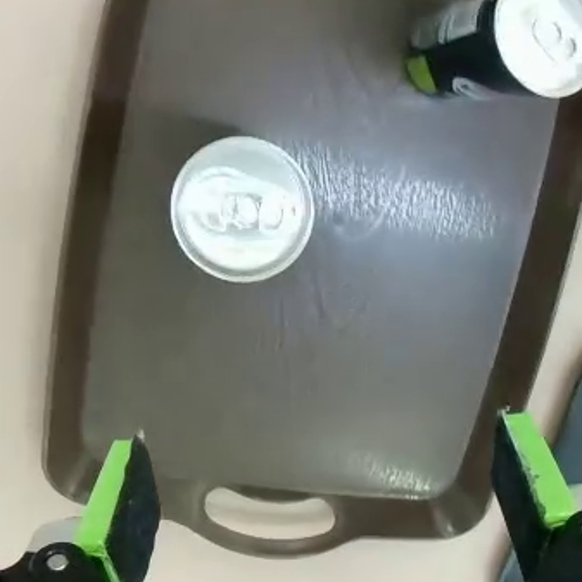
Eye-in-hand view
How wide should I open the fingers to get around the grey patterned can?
Width-wise, the grey patterned can comes in at 0.052 meters.
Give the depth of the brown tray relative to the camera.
From the viewpoint of this photo, the brown tray is 0.369 meters away.
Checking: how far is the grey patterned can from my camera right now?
The grey patterned can is at a depth of 0.226 meters.
